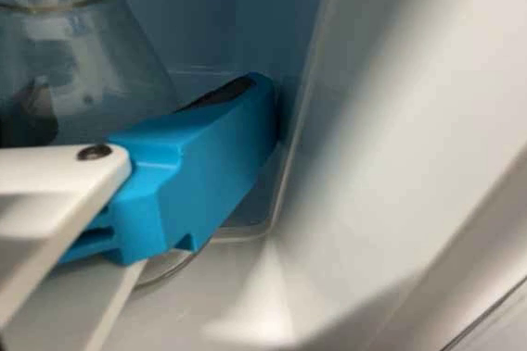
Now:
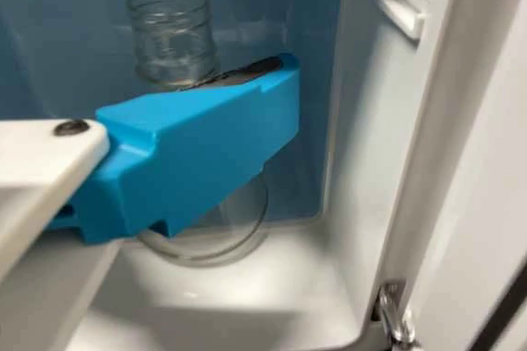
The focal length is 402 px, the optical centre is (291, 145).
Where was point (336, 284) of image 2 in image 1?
[275, 304]
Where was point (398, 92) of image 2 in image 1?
[472, 74]
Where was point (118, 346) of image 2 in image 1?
out of view
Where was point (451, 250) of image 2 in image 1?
[490, 335]
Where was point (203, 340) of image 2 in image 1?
out of view
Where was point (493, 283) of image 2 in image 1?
out of view
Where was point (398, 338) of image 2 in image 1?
out of view
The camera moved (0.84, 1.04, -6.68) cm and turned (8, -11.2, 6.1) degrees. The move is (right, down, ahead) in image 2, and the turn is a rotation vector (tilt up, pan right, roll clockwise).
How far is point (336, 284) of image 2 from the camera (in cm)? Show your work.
Same point in image 1: (275, 304)
Lens distortion: small
With the camera's turn undone = (275, 304) rotated by (-8, 11.2, -6.1) degrees = (378, 373)
Shift in y = 373 - 284 = 89 px
Pixels from centre = 373 - 145 = 228 px
Depth = (focal length × move down - pixels from centre × move ahead) / shift = (402 × 1.04 - 228 × (-6.68)) / 89 = (418.08 - (-1523.04)) / 89 = 1941.12 / 89 = 21.8 cm
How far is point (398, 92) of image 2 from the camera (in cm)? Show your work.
Same point in image 1: (472, 74)
Lens distortion: small
With the camera's turn undone = (472, 74) rotated by (-8, 11.2, -6.1) degrees = (565, 101)
Shift in x = 565 - 398 = 167 px
Pixels from centre = 565 - 291 = 274 px
Depth = (focal length × move right - pixels from centre × move ahead) / shift = (402 × 0.84 - 274 × (-6.68)) / 167 = (337.68 - (-1830.32)) / 167 = 2168 / 167 = 13.0 cm
